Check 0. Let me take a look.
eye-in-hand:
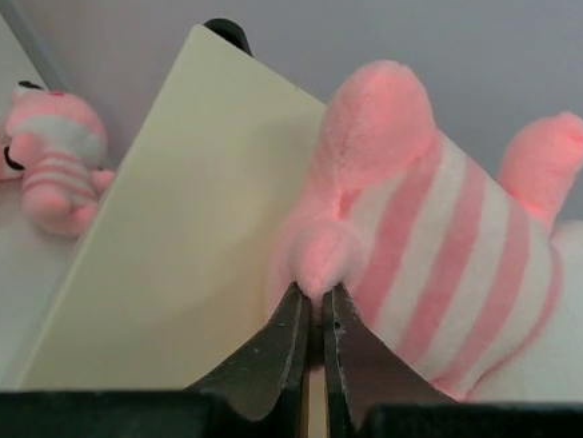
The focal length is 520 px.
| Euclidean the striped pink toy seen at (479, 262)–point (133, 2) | 56.2 cm |
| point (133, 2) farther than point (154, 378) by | 45.3 cm |
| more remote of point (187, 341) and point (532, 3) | point (532, 3) |
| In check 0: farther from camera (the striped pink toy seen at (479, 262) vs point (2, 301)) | point (2, 301) |
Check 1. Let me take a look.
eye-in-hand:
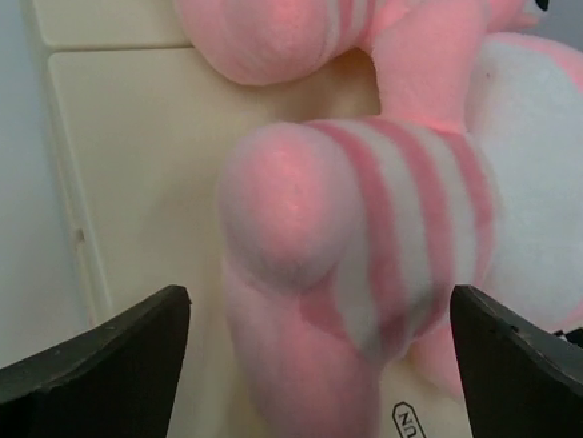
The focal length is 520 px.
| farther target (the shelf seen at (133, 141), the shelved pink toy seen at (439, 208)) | the shelf |
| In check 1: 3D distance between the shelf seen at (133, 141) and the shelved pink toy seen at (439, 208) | 11.7 cm |
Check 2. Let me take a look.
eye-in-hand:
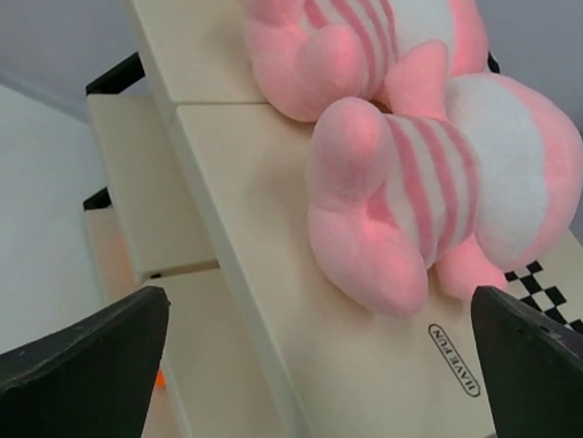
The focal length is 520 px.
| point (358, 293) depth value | 23.0 cm |
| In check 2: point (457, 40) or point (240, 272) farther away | point (457, 40) |
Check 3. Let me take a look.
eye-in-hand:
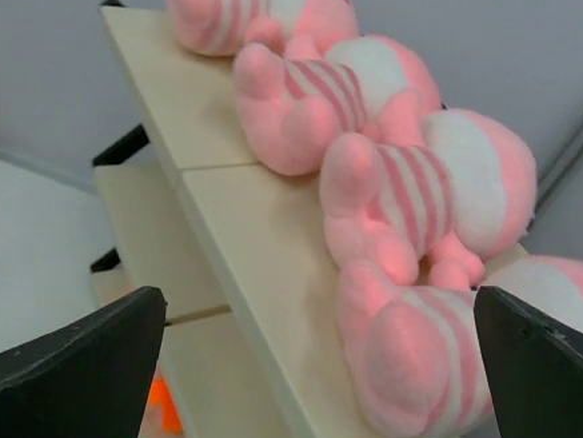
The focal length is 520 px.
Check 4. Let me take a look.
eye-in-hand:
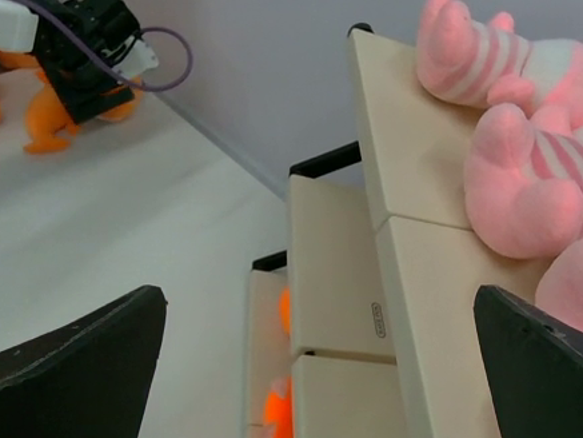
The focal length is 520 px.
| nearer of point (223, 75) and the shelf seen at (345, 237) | the shelf seen at (345, 237) |
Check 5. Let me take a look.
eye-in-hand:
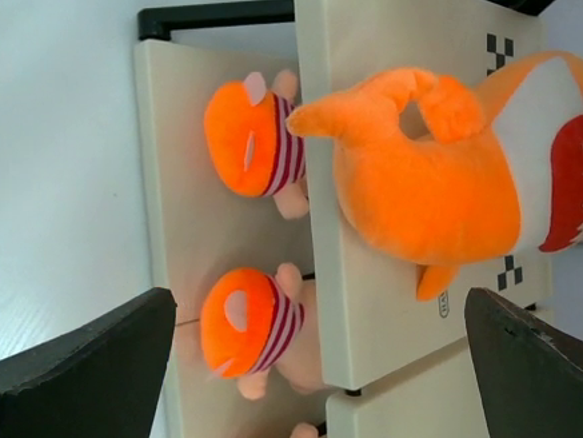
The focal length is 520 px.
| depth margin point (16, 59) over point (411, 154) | 16.0 cm |
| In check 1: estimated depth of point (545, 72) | 16.2 cm |
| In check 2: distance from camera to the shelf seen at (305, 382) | 22.4 cm |
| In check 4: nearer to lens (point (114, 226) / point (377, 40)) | point (377, 40) |
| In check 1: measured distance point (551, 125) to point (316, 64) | 7.9 cm |
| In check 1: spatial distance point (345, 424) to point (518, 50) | 12.9 cm |
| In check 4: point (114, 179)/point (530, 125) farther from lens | point (114, 179) |
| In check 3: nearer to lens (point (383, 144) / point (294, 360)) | point (294, 360) |
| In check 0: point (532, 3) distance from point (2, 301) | 55.2 cm |
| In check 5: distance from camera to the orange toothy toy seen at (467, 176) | 24.1 cm |
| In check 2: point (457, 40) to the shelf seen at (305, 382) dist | 22.3 cm |
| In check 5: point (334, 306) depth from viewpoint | 27.4 cm |
